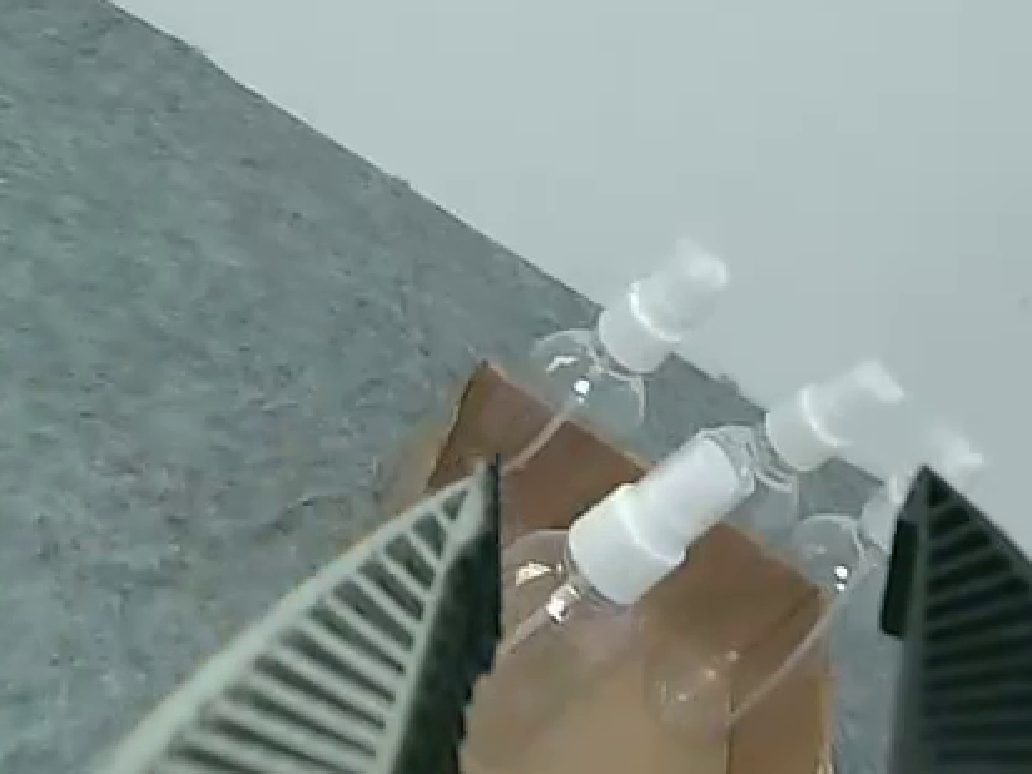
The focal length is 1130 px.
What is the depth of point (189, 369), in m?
0.38
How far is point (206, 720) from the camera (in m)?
0.09
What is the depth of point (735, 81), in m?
0.52
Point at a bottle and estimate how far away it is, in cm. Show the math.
Location: (577, 582)
Opposite edges: (532, 535), (635, 637)
Span in the image = sqrt((635 - 532)**2 + (637 - 535)**2) = 145 px
Physical span ~ 3.7 cm
Depth = focal length * physical span / span in the image = 1130 * 3.7 / 145 = 28.8 cm
